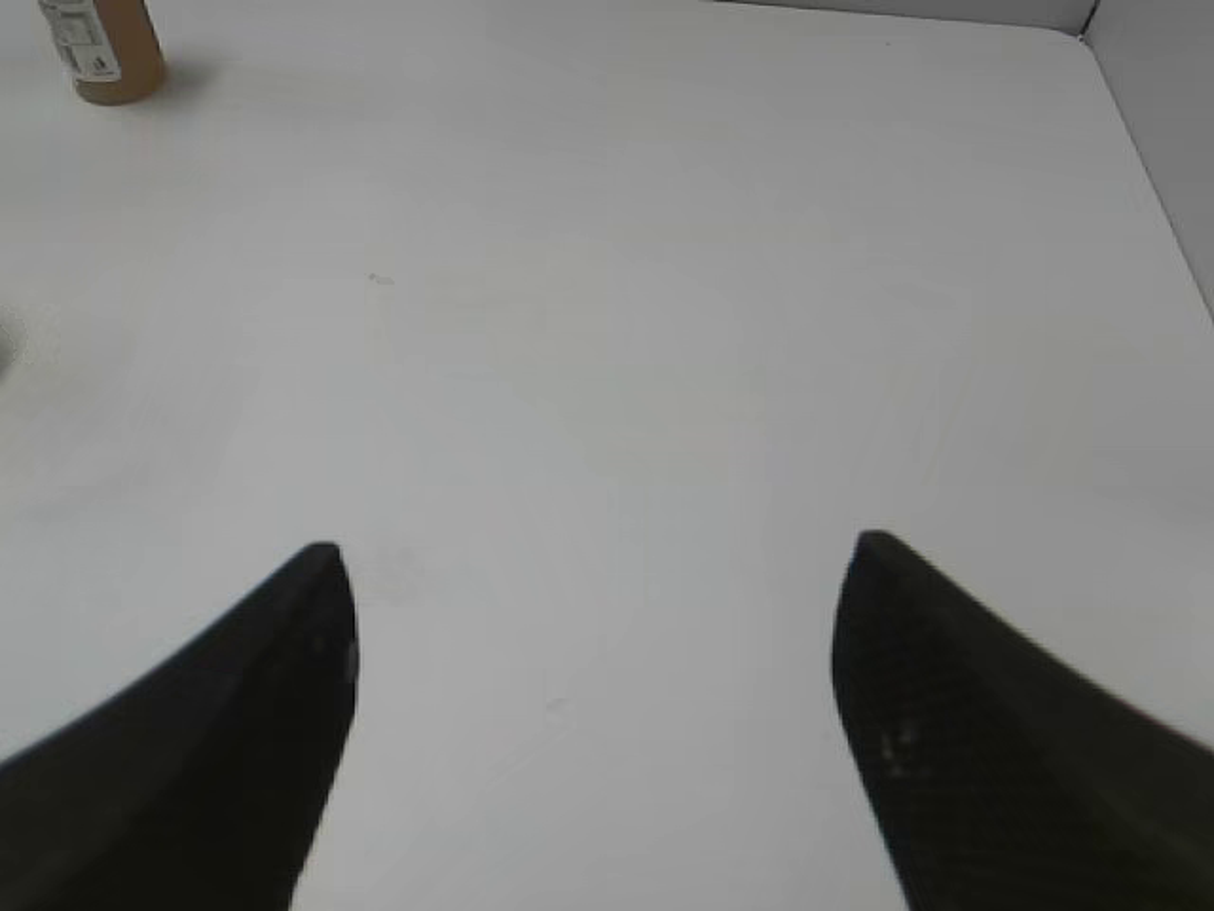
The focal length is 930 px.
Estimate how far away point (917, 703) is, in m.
0.099
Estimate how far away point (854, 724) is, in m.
0.116
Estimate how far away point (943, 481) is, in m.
0.390
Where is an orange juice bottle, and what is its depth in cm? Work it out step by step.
Location: (101, 46)
Edge pixels: (61, 61), (152, 29)
Apparent size = √((152 − 61)² + (61 − 29)²) = 96 px
True size ≈ 5.0 cm
Distance = focal length × true size / apparent size = 930 × 5.0 / 96 = 48.4 cm
